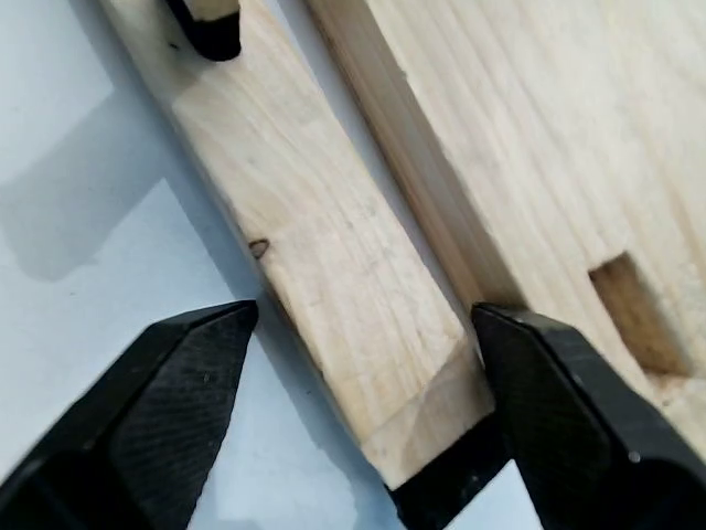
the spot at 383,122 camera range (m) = 0.103
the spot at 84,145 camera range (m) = 0.097
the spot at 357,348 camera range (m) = 0.082
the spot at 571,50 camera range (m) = 0.107
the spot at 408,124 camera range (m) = 0.099
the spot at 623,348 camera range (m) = 0.094
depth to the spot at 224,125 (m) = 0.082
